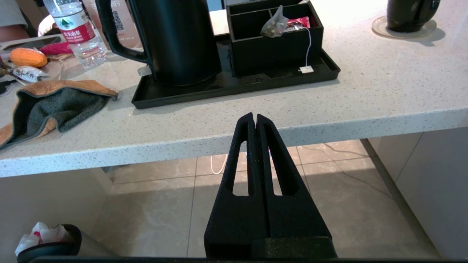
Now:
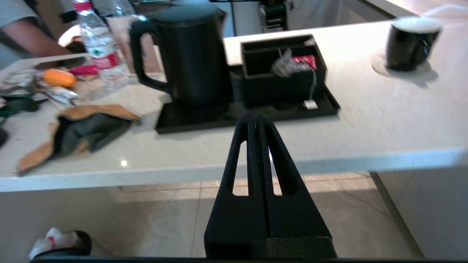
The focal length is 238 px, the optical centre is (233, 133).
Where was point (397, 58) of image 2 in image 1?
[400, 17]
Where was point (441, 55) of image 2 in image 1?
[446, 14]
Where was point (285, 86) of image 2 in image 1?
[277, 50]
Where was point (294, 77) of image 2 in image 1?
[287, 39]
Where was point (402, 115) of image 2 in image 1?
[408, 75]
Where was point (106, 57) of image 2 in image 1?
[77, 29]
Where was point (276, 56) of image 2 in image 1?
[267, 18]
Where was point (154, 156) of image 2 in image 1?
[132, 132]
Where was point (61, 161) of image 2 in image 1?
[26, 143]
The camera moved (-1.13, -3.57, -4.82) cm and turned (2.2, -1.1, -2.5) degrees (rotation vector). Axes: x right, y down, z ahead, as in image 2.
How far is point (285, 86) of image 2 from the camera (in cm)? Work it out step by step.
Same point in image 1: (277, 50)
Lens distortion: small
Without the rotation = (277, 50) rotated by (-2.2, 1.1, 2.5) degrees = (285, 62)
Parallax in y = 62 - 86 = -24 px
Pixels from centre = 62 - 133 = -71 px
Depth = (focal length · move down - pixels from centre · move ahead) / parallax = (238 · (-3.57) - (-71) · (-4.82)) / (-24) = (-849.66 - 342.22) / (-24) = -1191.88 / (-24) = 49.7 cm
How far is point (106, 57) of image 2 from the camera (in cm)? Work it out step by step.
Same point in image 1: (77, 29)
Lens distortion: small
Without the rotation = (77, 29) rotated by (-2.2, 1.1, 2.5) degrees = (90, 34)
Parallax in y = 34 - 57 = -23 px
Pixels from centre = 34 - 133 = -99 px
Depth = (focal length · move down - pixels from centre · move ahead) / parallax = (238 · (-3.57) - (-99) · (-4.82)) / (-23) = (-849.66 - 477.18) / (-23) = -1326.84 / (-23) = 57.7 cm
